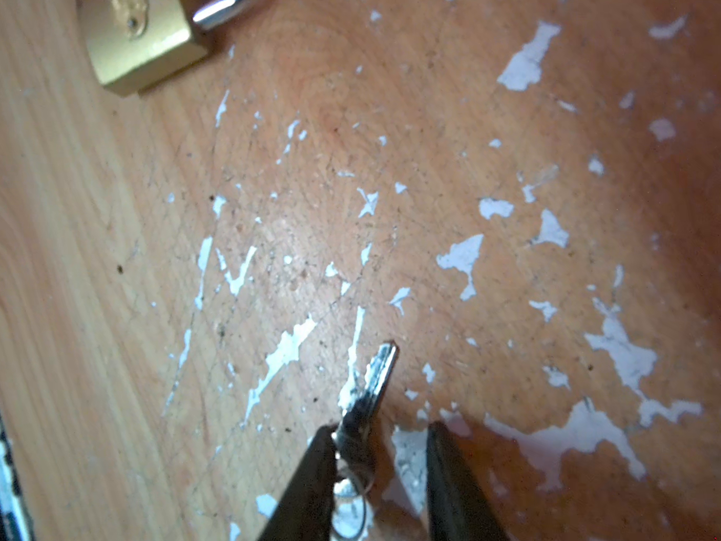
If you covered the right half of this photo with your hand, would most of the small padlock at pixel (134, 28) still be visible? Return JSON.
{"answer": "yes"}
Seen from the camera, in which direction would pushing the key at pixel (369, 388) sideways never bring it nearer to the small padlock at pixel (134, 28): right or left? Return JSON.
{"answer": "right"}
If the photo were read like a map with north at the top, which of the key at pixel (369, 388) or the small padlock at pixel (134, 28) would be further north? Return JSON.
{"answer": "the small padlock"}
